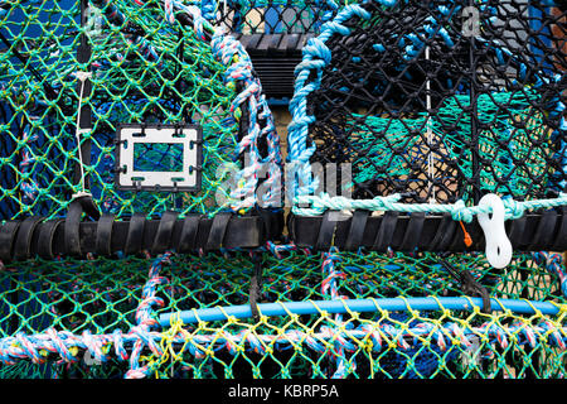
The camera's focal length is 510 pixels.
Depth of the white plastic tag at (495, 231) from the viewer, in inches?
29.9 in.
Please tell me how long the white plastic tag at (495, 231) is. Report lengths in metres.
0.110 m.
